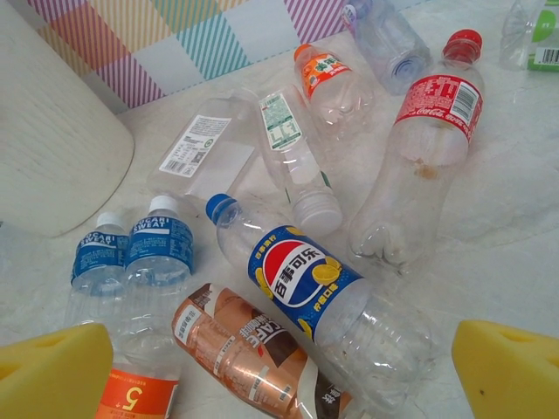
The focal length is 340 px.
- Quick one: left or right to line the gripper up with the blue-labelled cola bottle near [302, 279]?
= right
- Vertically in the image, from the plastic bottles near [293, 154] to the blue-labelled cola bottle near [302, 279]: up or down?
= down
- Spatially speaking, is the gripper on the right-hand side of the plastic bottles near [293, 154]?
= Nope
